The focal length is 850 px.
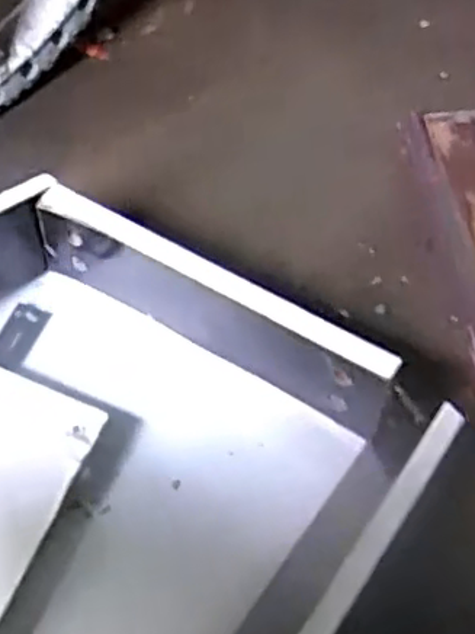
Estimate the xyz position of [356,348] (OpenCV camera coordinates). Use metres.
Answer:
(0.084, 0.021, 0.611)

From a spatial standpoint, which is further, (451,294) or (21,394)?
(451,294)

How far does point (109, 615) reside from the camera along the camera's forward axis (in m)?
0.60

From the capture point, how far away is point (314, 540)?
0.61m

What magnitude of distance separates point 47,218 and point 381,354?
0.965 ft

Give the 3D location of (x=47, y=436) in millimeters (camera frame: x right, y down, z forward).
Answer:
(-141, 88, 640)

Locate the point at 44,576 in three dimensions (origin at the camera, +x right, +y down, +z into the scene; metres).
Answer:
(-0.135, 0.180, 0.613)

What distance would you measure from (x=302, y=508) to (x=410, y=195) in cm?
32.0

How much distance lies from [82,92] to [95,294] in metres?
0.27

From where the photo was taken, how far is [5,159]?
33.32 inches

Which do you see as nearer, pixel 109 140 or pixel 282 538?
pixel 282 538

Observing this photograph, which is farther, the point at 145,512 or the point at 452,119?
the point at 452,119

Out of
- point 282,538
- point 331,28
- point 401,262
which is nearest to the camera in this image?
point 282,538

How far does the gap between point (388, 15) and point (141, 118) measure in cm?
32.2

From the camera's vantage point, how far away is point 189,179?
0.81 m

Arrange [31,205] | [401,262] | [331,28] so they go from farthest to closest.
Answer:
[331,28]
[401,262]
[31,205]

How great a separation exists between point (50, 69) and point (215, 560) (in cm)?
53.8

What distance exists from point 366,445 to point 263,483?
0.271 ft

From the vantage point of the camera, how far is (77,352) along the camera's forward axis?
723mm

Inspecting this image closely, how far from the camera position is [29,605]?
23.71 inches

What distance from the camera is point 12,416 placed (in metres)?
0.66

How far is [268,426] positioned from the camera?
676mm

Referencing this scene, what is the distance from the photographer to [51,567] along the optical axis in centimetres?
61.6
